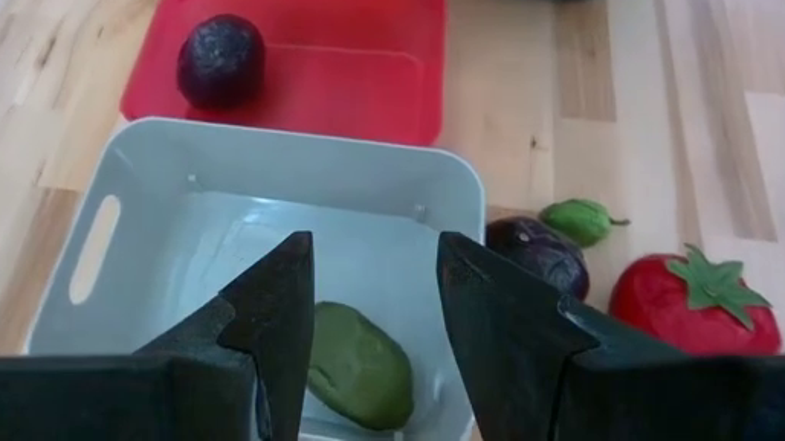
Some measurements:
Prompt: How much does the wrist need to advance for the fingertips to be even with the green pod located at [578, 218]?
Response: Roughly 168 mm.

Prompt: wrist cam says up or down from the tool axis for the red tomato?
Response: Down.

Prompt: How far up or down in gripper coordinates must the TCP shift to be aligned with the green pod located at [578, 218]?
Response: 70 mm down.

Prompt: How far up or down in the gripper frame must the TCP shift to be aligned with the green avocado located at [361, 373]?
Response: 113 mm down.

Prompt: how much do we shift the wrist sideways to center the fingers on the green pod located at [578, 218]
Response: 135 mm to the right.

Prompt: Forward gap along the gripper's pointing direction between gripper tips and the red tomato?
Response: Roughly 88 mm.

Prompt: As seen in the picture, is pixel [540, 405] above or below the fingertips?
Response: Below.

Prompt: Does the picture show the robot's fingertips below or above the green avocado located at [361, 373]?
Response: Above.

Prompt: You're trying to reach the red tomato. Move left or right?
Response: Right.

